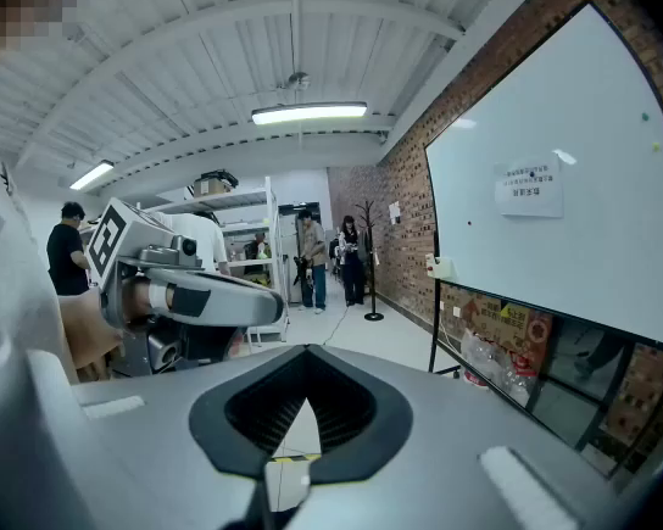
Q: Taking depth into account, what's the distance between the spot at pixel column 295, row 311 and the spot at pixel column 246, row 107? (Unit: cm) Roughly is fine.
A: 310 cm
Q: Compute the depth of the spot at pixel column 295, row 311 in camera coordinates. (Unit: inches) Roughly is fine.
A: 122 in
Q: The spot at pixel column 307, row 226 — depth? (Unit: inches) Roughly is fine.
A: 110 in
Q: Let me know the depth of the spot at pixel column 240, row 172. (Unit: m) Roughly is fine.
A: 2.52 m
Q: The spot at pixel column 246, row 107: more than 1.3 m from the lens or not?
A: yes
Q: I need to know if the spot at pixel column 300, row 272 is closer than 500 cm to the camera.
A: yes
